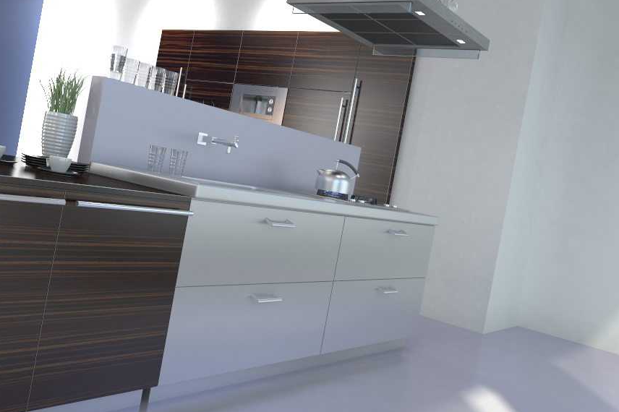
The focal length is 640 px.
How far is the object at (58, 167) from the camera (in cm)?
240.7
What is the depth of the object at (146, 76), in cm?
316.2
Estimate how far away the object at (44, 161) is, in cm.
266.0
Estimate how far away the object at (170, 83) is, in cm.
329.4
